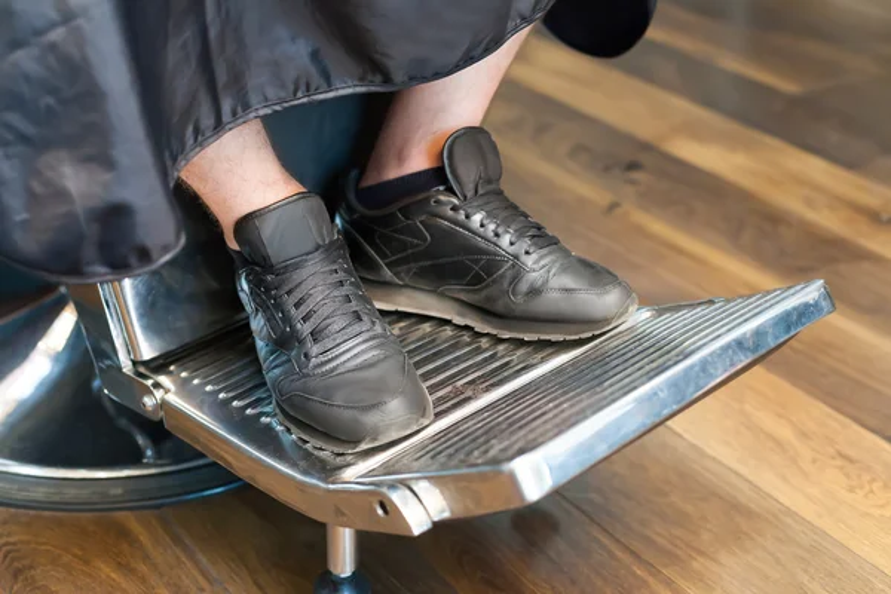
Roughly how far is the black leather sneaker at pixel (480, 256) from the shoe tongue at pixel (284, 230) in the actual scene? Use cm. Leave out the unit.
20
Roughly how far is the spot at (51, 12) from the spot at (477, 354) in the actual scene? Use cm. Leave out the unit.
50
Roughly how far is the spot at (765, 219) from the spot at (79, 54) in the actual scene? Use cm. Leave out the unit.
106
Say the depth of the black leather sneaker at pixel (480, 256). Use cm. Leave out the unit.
143
